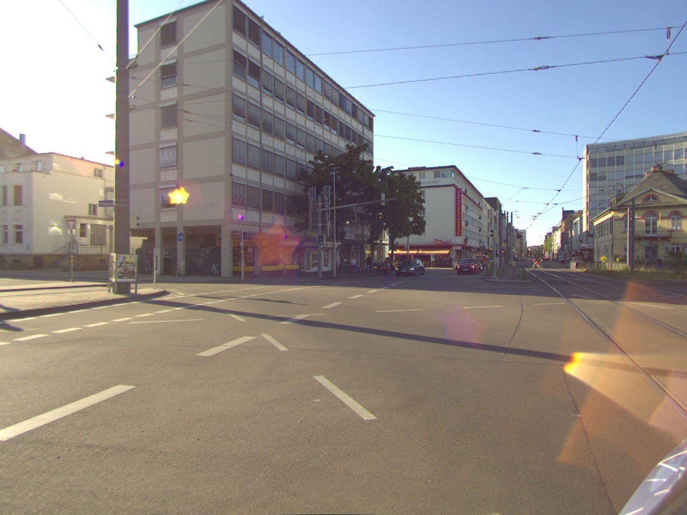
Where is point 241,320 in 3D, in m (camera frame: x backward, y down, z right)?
(-9.28, 1.33, -2.25)

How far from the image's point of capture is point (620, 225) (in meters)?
66.8

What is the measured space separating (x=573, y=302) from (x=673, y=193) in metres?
63.5

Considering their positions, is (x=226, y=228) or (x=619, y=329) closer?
(x=619, y=329)

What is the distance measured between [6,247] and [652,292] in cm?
5103

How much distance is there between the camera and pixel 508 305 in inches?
510

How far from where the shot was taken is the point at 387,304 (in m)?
12.6

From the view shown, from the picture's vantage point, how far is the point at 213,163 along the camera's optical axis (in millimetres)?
30551

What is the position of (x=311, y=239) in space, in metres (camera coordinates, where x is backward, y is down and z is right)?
(-37.56, -1.53, -2.88)

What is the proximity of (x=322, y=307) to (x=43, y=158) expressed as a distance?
44.5 m

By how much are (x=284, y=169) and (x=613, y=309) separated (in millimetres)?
28524

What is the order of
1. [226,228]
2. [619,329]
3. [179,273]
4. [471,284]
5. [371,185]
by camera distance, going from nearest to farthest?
1. [619,329]
2. [471,284]
3. [226,228]
4. [179,273]
5. [371,185]

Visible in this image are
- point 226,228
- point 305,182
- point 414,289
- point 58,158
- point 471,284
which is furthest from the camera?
point 58,158

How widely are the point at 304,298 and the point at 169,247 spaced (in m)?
24.5

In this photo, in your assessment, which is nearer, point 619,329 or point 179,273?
point 619,329

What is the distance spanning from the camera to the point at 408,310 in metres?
11.3

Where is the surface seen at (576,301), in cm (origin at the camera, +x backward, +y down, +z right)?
(-1469, 142, 785)

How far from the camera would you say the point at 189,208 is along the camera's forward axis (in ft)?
104

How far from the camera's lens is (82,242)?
43.5m

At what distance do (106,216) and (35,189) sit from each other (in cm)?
794

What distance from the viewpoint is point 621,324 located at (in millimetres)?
9577

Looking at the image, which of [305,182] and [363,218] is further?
[363,218]

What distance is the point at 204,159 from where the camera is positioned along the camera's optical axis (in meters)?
31.0
